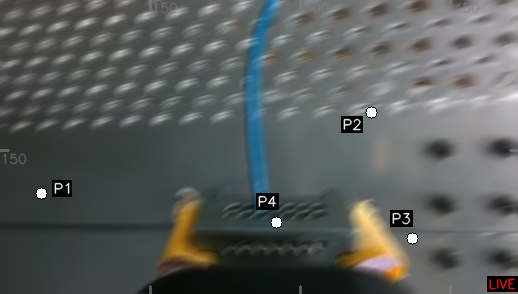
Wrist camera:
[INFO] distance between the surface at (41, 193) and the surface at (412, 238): 0.237 m.
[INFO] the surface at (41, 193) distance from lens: 0.306 m.
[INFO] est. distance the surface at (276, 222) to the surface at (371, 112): 0.144 m.
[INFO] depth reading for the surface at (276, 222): 0.119 m.
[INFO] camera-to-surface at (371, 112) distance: 0.246 m.
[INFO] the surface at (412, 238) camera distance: 0.249 m.
